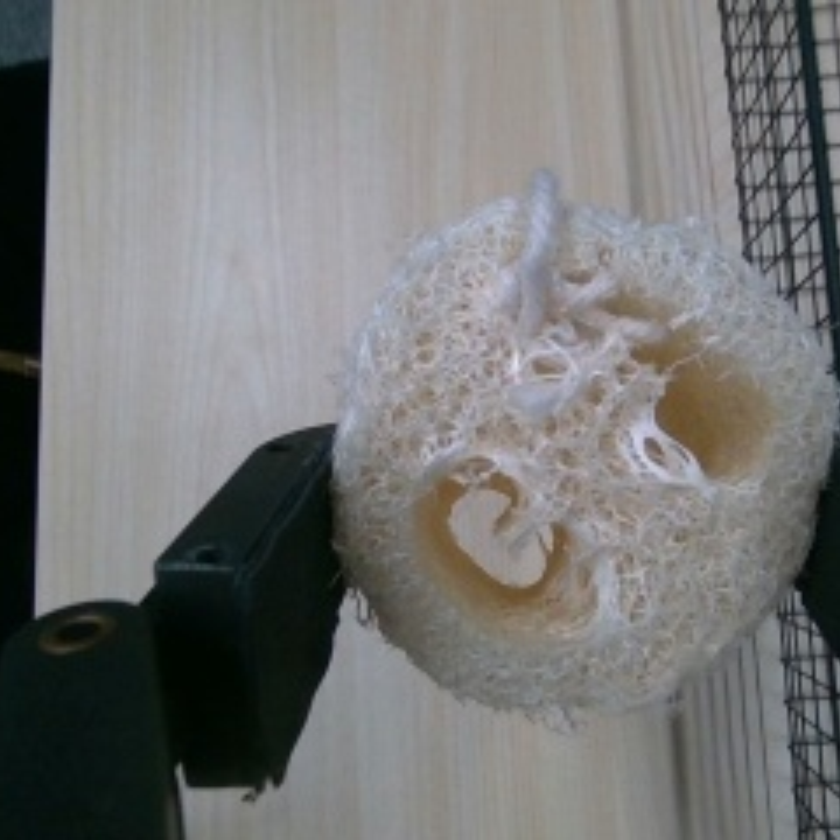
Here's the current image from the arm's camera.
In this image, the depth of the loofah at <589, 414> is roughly 8.3 cm.
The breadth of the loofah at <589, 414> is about 5.6 cm.
